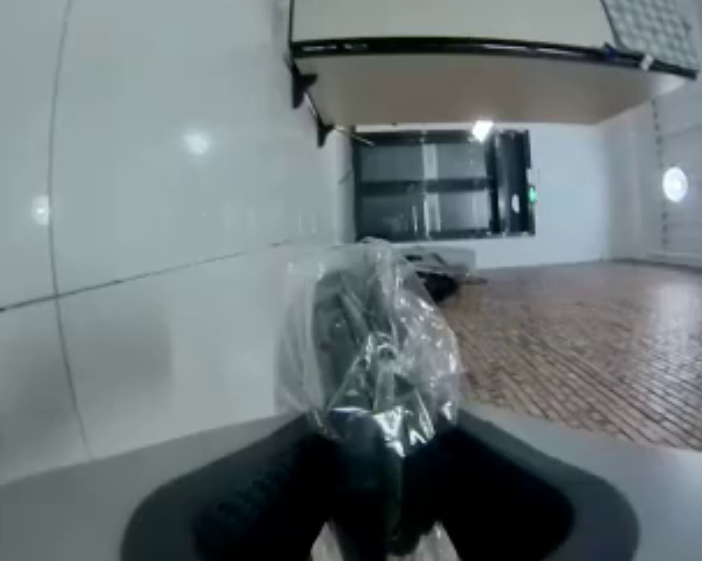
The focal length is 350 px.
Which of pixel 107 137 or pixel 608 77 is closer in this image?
pixel 107 137

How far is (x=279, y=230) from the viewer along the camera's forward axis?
1.07m

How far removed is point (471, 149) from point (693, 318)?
175.86 inches

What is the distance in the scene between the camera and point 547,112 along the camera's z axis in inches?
65.11

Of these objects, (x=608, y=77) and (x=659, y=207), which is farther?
(x=659, y=207)

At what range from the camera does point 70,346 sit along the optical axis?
28.9cm

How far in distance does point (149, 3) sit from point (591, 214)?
6.97 meters

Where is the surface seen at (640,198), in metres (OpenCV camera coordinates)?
(5.513, -1.432, 5.290)

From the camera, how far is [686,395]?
1.24m

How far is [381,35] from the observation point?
1035mm

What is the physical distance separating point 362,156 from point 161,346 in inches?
227.10

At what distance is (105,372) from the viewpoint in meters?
0.34

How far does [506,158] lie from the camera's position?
5.55 meters

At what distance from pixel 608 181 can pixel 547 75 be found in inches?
227.63

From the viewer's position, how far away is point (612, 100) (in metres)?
1.38

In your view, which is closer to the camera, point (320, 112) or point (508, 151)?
point (320, 112)

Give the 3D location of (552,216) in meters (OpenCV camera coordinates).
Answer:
(3.576, -1.072, 5.549)

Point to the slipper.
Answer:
[367,390]
